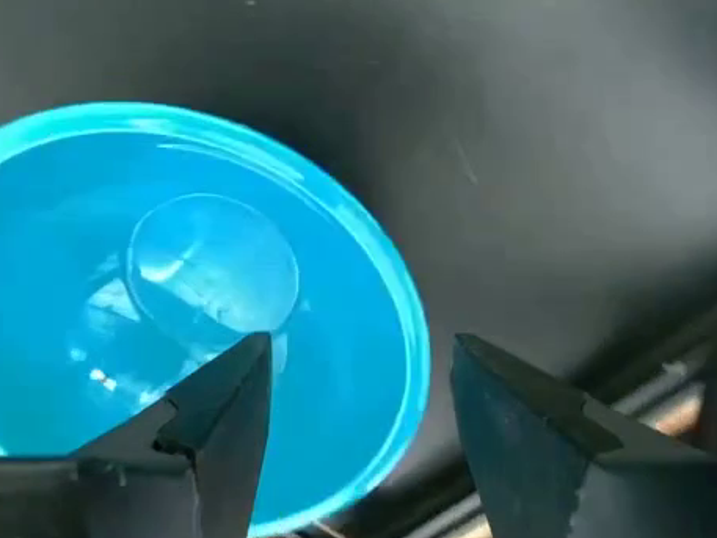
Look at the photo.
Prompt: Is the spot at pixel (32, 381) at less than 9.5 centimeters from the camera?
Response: nope

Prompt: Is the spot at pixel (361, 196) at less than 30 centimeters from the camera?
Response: yep

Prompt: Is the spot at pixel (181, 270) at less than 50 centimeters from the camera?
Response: yep

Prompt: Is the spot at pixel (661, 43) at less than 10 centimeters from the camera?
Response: nope

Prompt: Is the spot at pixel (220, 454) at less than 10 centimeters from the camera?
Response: yep

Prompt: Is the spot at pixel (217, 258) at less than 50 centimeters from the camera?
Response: yep

